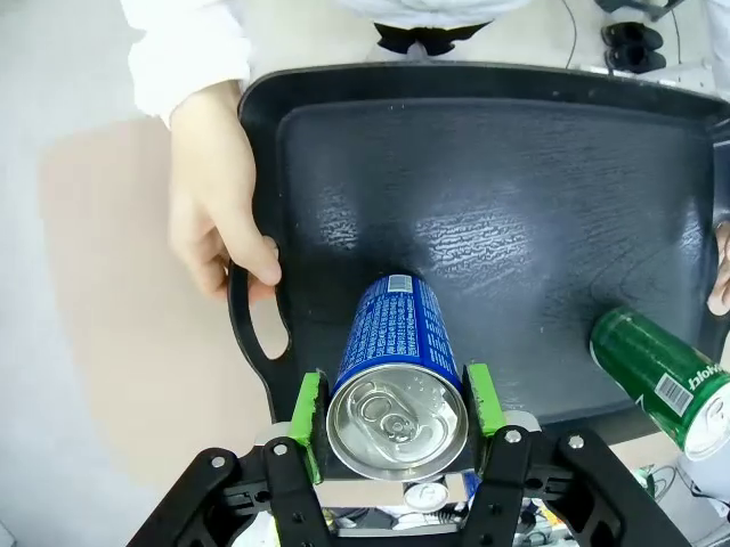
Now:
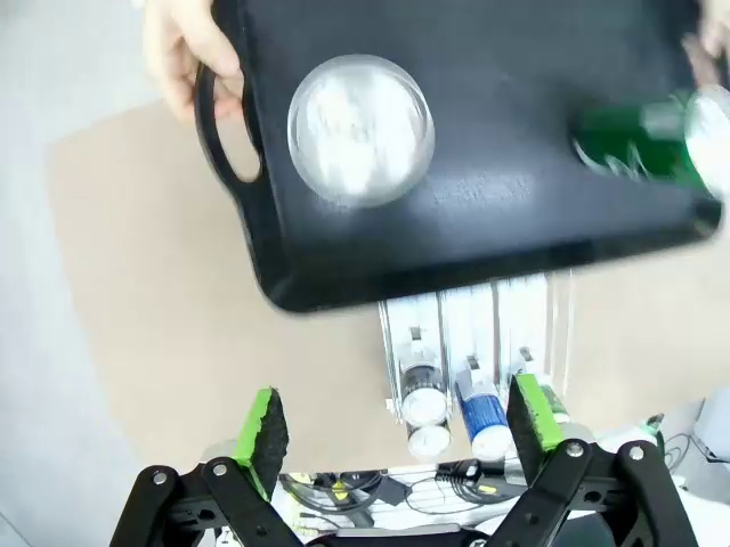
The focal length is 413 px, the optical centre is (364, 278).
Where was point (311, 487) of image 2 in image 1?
hidden
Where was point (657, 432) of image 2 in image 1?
[649, 474]
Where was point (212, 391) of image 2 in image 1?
[201, 420]
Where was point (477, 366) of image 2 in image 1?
hidden
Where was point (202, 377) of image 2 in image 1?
[191, 405]
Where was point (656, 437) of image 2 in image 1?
[646, 479]
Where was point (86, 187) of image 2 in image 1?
[77, 197]
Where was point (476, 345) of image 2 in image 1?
hidden
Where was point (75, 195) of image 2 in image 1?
[66, 204]
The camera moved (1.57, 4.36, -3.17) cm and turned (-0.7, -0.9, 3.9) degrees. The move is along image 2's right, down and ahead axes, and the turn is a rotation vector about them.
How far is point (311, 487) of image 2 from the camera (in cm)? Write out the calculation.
In image 1: hidden, so can't triangulate
Estimated depth: about 79.9 cm
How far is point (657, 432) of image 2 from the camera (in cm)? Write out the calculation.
In image 1: (649, 474)
Lens distortion: too large to triangulate
Estimated depth: about 76.3 cm
